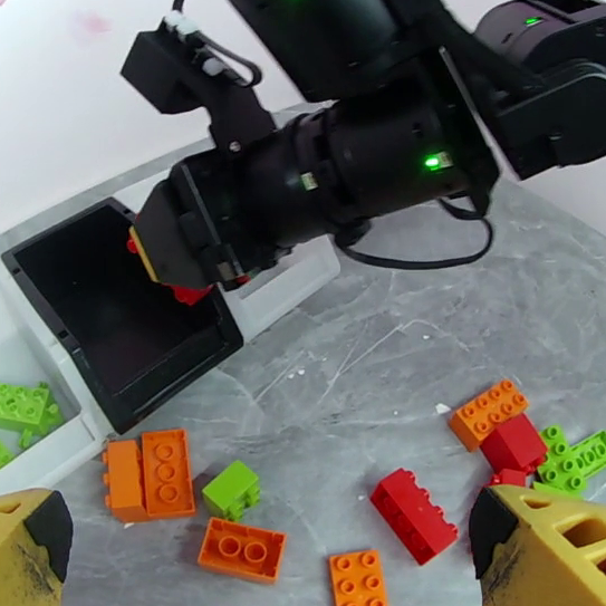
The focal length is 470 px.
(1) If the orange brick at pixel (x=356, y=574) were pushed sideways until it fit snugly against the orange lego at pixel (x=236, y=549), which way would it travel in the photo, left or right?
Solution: Left
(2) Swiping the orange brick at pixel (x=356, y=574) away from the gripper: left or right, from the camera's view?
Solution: Right
